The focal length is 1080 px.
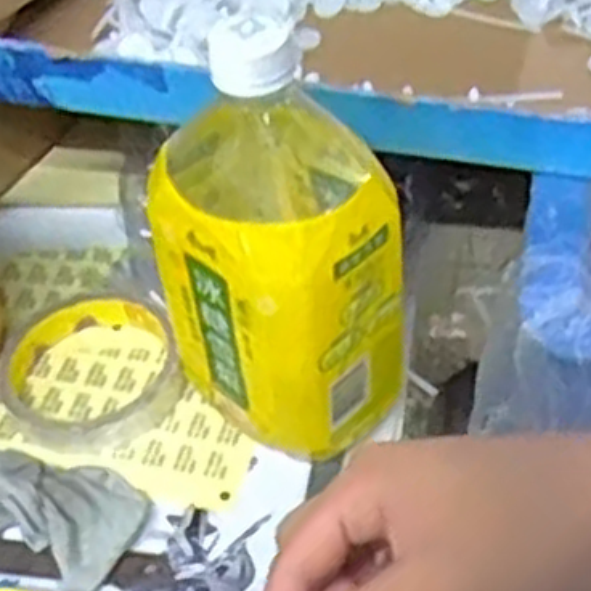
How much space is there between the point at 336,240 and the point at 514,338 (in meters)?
0.085

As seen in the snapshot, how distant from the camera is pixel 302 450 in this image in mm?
485

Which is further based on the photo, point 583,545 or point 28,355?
point 28,355

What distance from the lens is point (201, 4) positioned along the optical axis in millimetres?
543

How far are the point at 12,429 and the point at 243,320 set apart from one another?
155 mm

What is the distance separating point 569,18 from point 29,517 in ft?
1.172

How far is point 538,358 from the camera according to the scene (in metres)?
0.417

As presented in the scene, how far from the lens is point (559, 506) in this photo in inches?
13.54

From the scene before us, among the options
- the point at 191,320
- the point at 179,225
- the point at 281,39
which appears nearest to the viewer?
the point at 281,39

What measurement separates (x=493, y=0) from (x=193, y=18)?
6.44 inches

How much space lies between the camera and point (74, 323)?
1.843 feet

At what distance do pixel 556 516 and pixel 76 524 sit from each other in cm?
22.2

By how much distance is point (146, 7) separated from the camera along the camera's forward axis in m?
0.544

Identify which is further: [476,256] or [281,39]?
[476,256]

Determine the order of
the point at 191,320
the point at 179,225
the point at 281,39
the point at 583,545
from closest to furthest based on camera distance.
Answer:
1. the point at 583,545
2. the point at 281,39
3. the point at 179,225
4. the point at 191,320

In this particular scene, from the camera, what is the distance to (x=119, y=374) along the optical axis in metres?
0.545

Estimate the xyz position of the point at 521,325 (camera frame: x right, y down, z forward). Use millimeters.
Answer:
(89, 12, 420)

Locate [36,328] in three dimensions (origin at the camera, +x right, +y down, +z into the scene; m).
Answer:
(-0.130, 0.017, 0.549)

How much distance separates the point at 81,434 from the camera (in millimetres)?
515

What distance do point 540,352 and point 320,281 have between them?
0.298 feet

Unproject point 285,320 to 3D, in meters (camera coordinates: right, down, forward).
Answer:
(-0.004, 0.010, 0.416)

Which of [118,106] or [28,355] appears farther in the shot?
[28,355]

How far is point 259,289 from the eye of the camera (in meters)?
0.408
